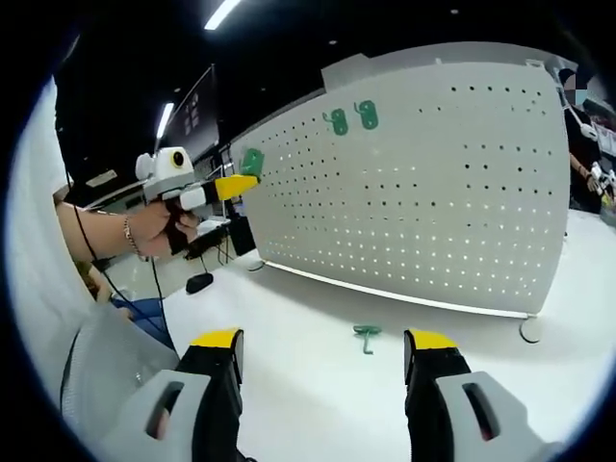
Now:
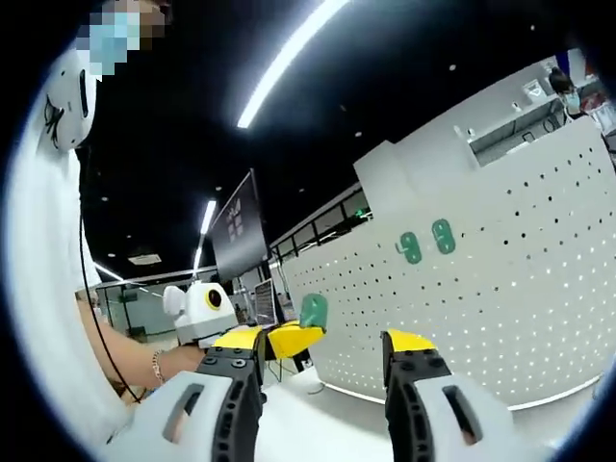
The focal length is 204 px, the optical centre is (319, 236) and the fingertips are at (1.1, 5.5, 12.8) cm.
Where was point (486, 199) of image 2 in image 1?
[410, 91]
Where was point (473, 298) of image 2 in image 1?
[391, 172]
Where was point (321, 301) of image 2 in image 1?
[259, 155]
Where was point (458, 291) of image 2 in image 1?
[378, 163]
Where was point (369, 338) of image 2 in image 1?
[300, 206]
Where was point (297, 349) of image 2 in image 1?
[235, 191]
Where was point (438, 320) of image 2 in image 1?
[359, 190]
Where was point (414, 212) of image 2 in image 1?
[345, 93]
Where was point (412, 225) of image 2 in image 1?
[342, 103]
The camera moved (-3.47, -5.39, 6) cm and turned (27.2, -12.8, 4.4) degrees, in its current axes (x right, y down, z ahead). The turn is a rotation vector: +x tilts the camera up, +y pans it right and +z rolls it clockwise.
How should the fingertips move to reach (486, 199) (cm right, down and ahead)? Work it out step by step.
Same point in image 1: (410, 91)
Lens distortion: too large to triangulate
Estimated depth: about 17.6 cm
Right of the camera: about 19.5 cm
Down from the camera: about -4.3 cm
Offset = (right, down, depth) - fingertips = (19.5, -4.3, 17.6) - (1.1, 5.5, 12.8) = (18.4, -9.8, 4.8) cm
Between the fingers? no
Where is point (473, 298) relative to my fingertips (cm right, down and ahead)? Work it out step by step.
Same point in image 1: (391, 172)
Lens distortion: too large to triangulate
Estimated depth: about 19.6 cm
Right of the camera: about 19.5 cm
Down from the camera: about 7.9 cm
Offset = (right, down, depth) - fingertips = (19.5, 7.9, 19.6) - (1.1, 5.5, 12.8) = (18.4, 2.4, 6.8) cm
Between the fingers? no
